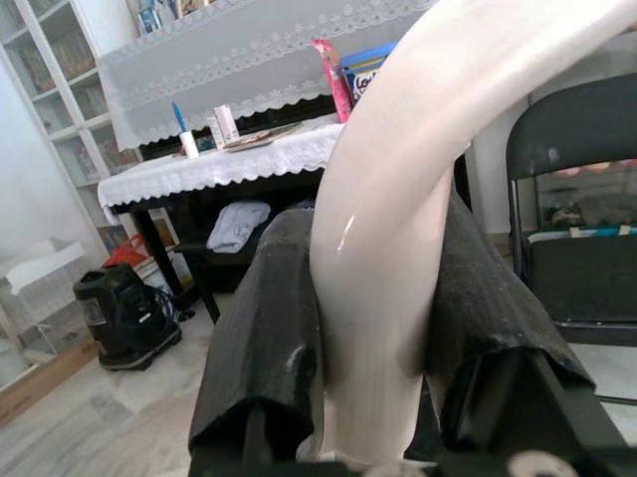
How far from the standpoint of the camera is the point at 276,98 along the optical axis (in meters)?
1.41

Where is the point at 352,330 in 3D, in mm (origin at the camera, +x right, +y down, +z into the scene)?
(5, 16, 66)

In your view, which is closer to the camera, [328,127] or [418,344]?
[418,344]

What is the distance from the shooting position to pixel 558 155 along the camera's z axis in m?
0.87

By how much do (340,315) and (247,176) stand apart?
1228mm

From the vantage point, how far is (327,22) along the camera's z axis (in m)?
1.24

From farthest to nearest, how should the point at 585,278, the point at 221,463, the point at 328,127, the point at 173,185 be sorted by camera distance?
the point at 173,185
the point at 328,127
the point at 585,278
the point at 221,463

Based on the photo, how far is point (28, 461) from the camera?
122.8cm

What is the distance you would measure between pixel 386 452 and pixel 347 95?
1.11 metres

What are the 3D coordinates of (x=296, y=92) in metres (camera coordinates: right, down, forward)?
(-0.086, -0.479, 1.372)

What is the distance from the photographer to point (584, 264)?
33.25 inches

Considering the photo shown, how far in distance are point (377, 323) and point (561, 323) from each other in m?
0.81

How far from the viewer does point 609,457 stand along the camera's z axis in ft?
0.20

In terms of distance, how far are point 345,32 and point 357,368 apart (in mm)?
1323

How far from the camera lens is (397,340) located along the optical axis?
2.69 inches

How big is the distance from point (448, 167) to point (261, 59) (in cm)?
144.7

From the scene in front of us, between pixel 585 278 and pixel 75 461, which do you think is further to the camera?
pixel 75 461

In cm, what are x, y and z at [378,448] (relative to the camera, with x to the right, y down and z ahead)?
(1.2, 4.6, 8.4)

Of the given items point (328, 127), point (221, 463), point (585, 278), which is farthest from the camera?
point (328, 127)

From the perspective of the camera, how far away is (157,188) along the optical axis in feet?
4.72

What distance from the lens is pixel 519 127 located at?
88.8cm

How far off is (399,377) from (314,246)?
0.098ft

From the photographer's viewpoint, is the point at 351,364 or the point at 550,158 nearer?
the point at 351,364
